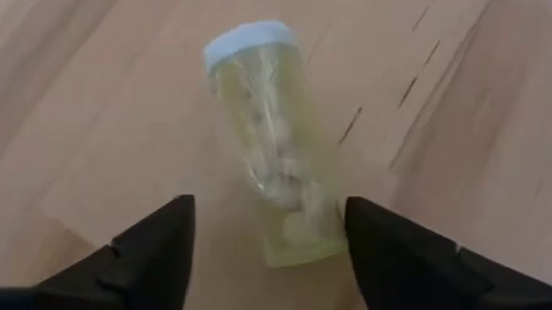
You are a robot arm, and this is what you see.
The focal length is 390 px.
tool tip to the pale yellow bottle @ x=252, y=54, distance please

It's 4.7 centimetres.

